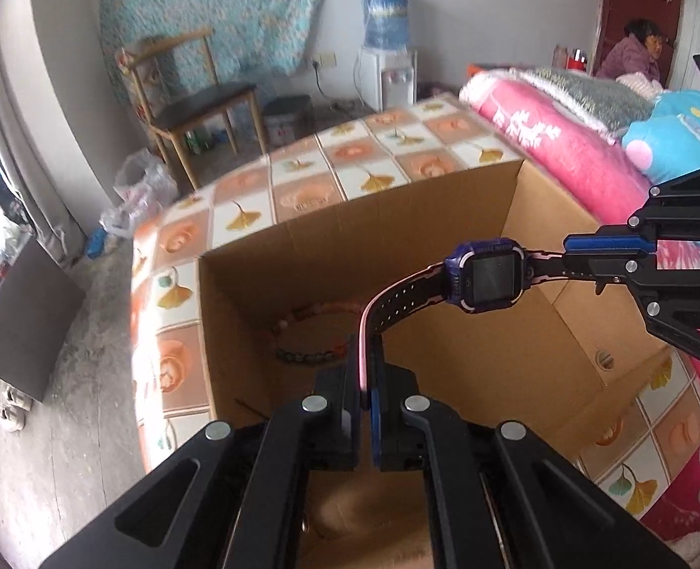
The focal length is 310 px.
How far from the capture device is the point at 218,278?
0.221 meters

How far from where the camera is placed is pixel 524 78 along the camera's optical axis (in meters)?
0.509

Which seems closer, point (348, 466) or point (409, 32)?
point (348, 466)

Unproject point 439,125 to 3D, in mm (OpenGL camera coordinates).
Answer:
(155, 279, -473)

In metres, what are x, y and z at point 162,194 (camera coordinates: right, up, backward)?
(-0.822, 0.377, -1.120)

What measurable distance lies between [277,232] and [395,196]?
95 mm

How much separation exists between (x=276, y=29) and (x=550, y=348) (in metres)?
1.760

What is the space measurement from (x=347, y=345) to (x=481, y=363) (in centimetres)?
11.6

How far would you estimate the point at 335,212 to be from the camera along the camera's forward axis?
0.228m

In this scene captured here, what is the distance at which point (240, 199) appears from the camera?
41.1 cm

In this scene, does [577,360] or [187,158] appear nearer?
[577,360]

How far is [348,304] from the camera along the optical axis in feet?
0.933

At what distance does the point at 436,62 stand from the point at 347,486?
2.084 metres

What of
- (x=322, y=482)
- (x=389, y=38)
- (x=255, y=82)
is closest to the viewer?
(x=322, y=482)

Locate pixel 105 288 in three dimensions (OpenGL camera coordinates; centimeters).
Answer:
(-99.2, -3.0, -95.8)

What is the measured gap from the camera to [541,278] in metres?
0.141

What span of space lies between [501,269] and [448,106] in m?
0.519

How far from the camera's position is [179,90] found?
1.232 meters

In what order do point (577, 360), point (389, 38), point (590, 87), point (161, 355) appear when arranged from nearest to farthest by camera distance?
point (577, 360), point (161, 355), point (590, 87), point (389, 38)

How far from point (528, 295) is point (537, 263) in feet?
0.506

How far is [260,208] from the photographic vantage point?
15.48 inches

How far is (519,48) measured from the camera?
4.781 feet

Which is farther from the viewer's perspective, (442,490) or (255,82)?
(255,82)
